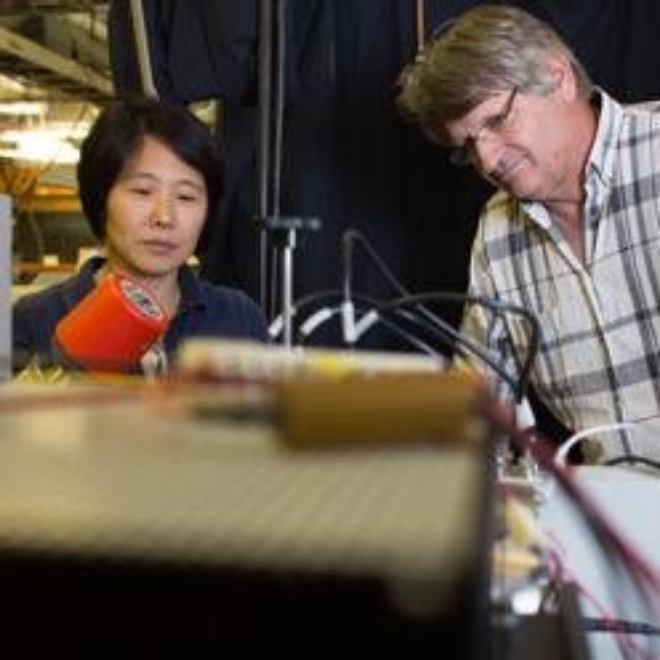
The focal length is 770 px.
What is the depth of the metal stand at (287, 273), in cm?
86.6
